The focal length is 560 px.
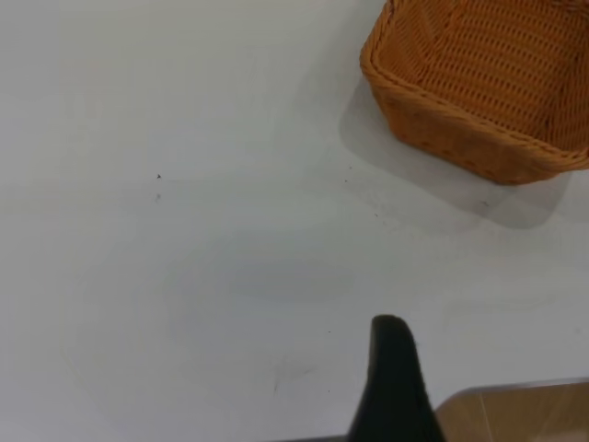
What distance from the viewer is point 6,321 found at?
1.428 ft

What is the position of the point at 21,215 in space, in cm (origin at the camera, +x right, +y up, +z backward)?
(-23.4, 1.0, -47.7)

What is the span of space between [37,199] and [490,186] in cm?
39.0

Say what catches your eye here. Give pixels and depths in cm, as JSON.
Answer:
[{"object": "basket", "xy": [460, 128], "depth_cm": 42.9}]

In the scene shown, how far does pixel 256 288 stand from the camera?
45.0 cm

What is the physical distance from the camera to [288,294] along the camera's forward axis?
44.8 centimetres

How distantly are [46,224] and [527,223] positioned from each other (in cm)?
40.3

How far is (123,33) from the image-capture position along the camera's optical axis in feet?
1.874

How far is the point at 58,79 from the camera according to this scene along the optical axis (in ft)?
1.783

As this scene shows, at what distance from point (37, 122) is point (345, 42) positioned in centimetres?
30.3

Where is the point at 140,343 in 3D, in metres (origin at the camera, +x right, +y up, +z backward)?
(-0.121, -0.087, -0.428)

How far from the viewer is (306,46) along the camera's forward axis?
56.7 cm

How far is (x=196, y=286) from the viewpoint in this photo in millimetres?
450

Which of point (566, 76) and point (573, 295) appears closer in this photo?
point (573, 295)

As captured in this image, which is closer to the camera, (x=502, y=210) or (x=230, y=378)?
(x=230, y=378)

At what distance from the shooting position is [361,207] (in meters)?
0.485

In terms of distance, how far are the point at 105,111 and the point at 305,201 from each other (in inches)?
8.16

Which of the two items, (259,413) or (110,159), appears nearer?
(259,413)
